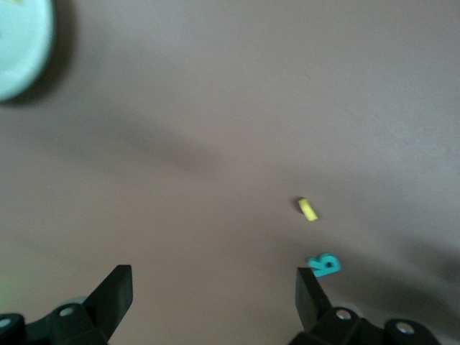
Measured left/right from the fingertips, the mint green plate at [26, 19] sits 21 cm to the left.
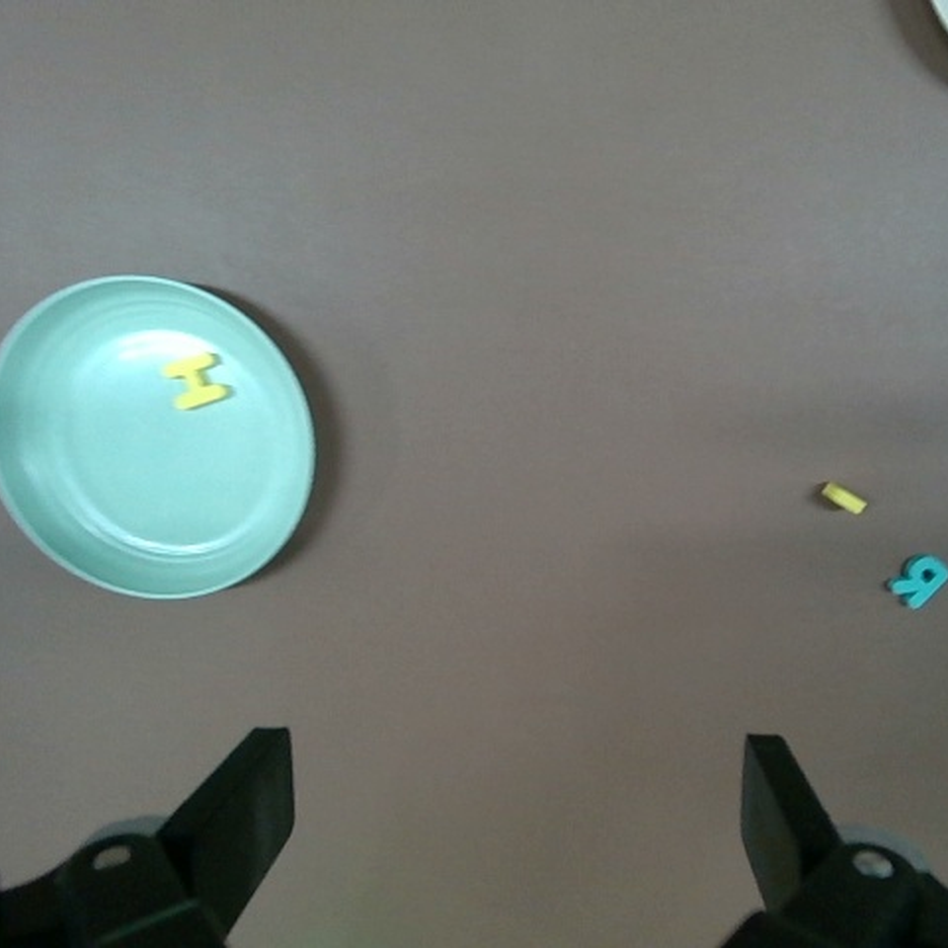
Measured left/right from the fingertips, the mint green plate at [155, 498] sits 25 cm to the left.
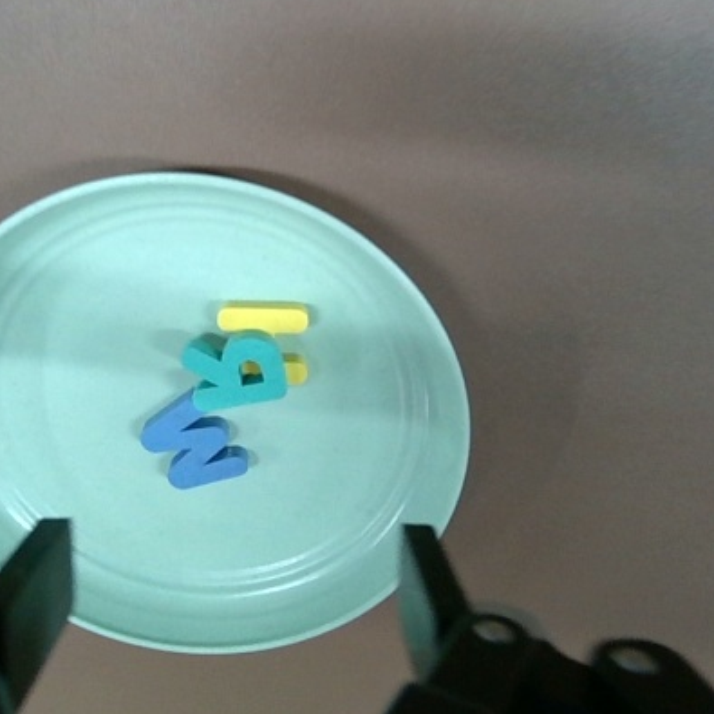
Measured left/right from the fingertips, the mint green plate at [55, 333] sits 7 cm to the left.
